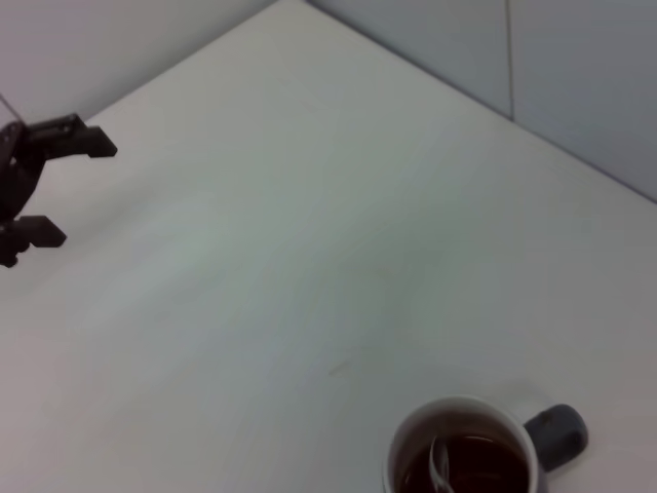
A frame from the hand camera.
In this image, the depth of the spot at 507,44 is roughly 51.5cm.
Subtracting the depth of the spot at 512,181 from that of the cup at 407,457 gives -18.0cm.
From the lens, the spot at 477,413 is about 34.0cm away.
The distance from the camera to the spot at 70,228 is 63.9cm.
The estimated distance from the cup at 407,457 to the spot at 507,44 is 34.3cm.
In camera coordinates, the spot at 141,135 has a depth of 70.6cm.
